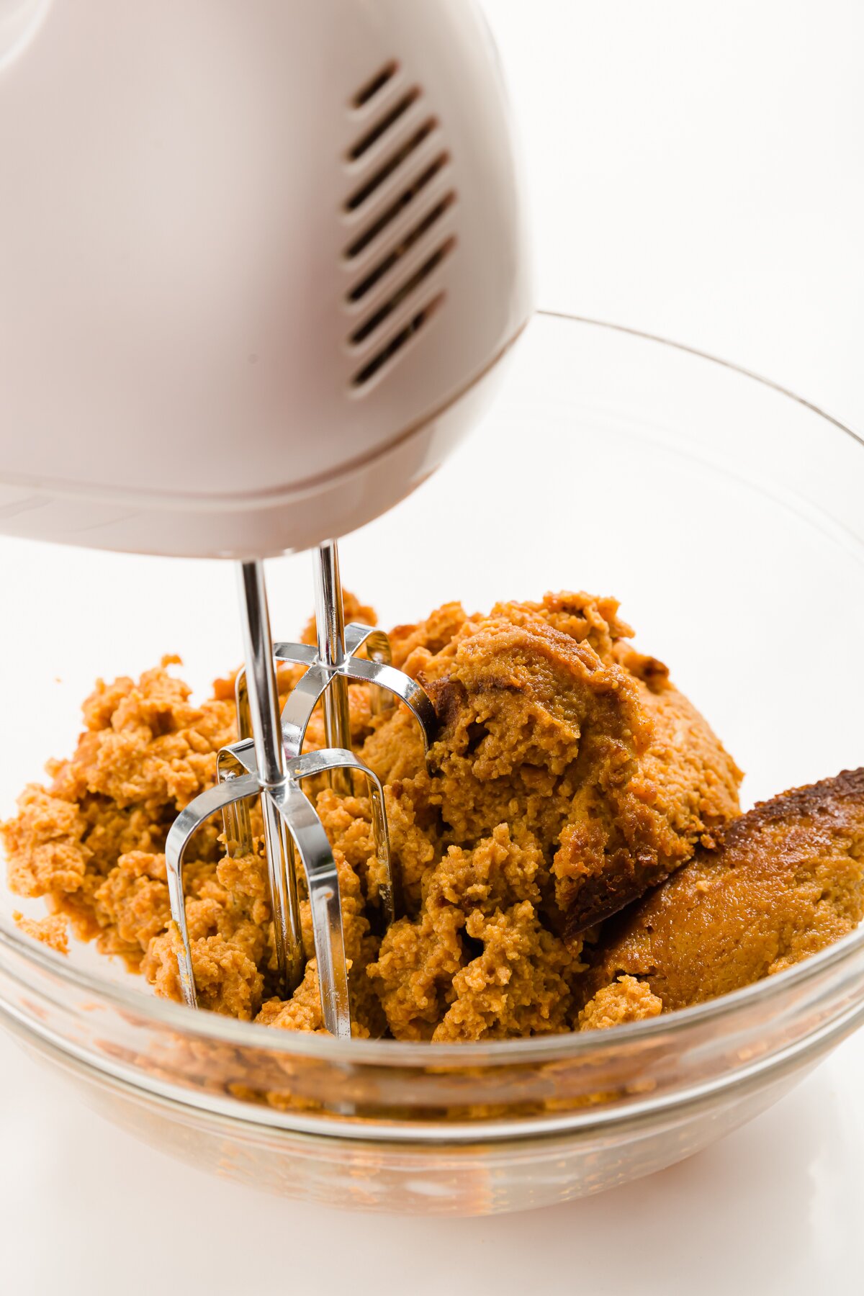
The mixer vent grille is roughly two centimetres across.
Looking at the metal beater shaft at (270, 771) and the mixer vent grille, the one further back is the metal beater shaft.
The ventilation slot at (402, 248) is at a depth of forty-five centimetres.
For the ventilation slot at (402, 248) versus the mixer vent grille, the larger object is the mixer vent grille.
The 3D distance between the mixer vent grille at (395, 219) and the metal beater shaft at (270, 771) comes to twenty centimetres.
